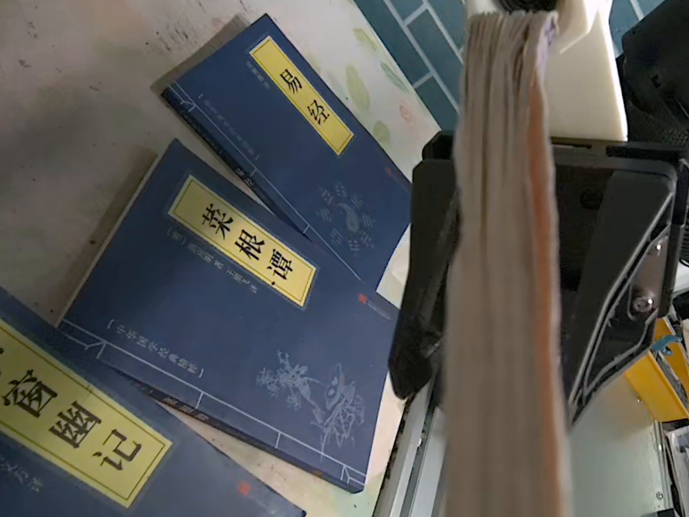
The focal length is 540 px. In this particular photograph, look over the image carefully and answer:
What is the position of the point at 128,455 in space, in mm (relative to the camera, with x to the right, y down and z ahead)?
(-89, 81, 264)

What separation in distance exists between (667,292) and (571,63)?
6.9cm

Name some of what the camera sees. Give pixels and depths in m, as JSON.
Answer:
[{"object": "lifted book", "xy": [6, 441], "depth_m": 0.240}]

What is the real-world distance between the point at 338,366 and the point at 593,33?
278 mm

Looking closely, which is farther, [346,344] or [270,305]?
[346,344]

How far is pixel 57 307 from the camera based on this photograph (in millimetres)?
289

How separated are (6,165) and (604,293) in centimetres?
28.0

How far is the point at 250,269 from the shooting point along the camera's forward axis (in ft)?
1.164

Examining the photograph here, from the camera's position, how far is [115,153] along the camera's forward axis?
13.53 inches

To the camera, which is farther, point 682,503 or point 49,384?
point 682,503

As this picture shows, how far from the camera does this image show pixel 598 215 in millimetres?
137

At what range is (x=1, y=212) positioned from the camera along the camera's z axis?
291 millimetres

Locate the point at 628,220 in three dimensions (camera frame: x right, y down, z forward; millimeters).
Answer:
(75, -9, 132)

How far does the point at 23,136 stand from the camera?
0.314 meters

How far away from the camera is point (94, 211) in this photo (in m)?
0.322

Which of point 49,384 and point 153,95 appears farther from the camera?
point 153,95

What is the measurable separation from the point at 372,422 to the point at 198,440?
0.125 meters

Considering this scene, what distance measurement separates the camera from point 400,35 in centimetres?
71.3
